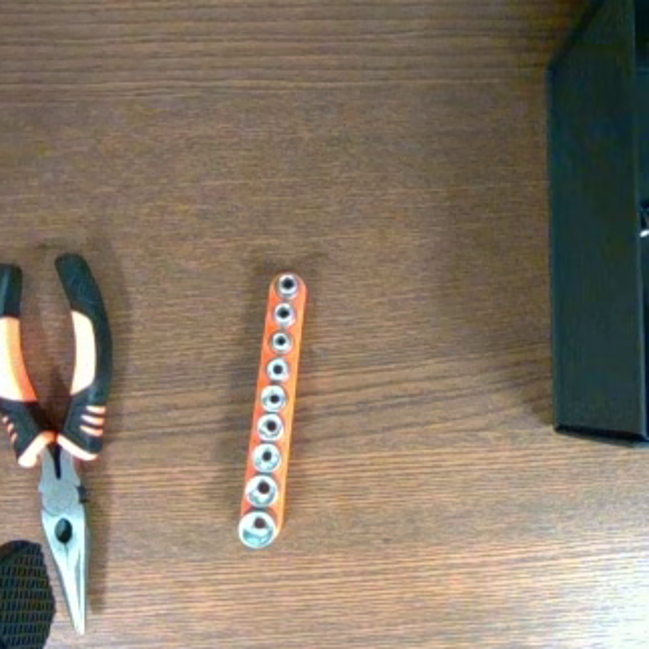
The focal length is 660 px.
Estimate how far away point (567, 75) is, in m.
0.30
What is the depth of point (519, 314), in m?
0.31
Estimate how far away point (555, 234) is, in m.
0.31
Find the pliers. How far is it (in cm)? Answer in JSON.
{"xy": [49, 449], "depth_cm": 28.3}
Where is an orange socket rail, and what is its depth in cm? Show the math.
Pixel: (286, 308)
Edge pixels: (258, 548), (287, 274)
Size in pixels = sqrt((287 - 258)**2 + (548 - 274)**2) = 276 px
Physical size ~ 12.0 cm
Distance from the camera = focal length * physical size / size in pixels = 660 * 12.0 / 276 = 28.7 cm
